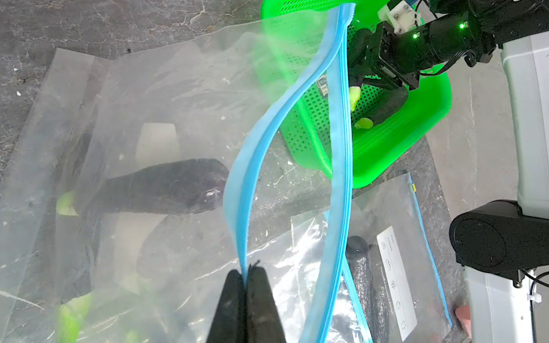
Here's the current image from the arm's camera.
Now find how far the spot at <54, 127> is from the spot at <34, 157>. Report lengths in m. Around 0.032 metres.
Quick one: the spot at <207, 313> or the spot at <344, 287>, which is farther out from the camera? The spot at <344, 287>.
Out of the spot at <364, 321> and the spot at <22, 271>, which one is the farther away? The spot at <364, 321>.
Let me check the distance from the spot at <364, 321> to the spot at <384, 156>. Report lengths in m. Around 0.206 metres.
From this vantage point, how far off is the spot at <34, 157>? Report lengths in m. Around 0.263 metres.
